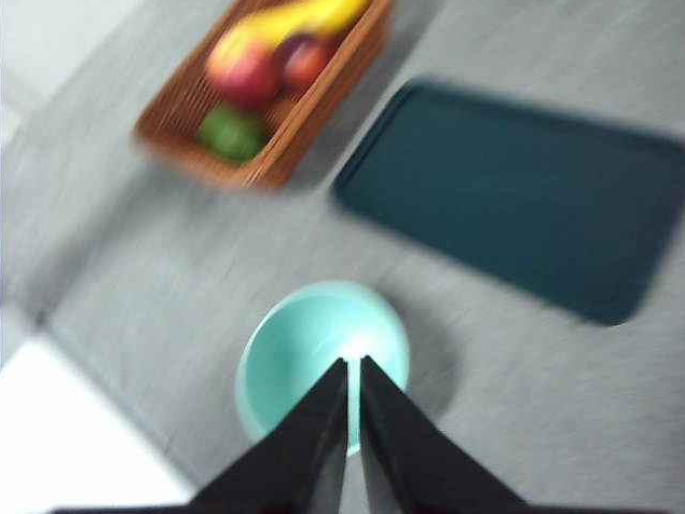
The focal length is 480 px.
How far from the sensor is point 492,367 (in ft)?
1.12

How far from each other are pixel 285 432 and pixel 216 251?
0.41 m

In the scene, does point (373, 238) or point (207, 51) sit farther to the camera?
point (207, 51)

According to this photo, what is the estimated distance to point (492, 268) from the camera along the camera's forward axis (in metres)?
0.37

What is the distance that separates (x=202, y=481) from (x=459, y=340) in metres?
0.23

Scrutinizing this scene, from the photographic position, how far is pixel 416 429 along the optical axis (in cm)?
8.5

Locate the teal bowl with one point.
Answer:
[323, 361]

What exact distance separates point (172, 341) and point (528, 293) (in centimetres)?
31.1

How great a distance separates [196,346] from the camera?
439 millimetres

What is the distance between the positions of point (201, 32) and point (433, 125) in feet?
1.31

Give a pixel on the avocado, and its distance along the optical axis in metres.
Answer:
[232,132], 0.477 metres

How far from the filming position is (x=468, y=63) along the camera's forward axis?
0.48 meters

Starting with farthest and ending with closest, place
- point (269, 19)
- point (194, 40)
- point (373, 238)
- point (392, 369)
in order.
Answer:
point (194, 40) > point (269, 19) > point (373, 238) > point (392, 369)

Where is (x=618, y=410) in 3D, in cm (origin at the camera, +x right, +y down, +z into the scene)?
(17.4, 9.7, 30.4)

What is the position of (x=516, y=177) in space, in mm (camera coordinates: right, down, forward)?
(143, -65, 399)

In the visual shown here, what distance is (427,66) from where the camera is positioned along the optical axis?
19.43 inches

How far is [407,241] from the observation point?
0.41m

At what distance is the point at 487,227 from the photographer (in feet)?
1.27

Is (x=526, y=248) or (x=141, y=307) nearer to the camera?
(x=526, y=248)
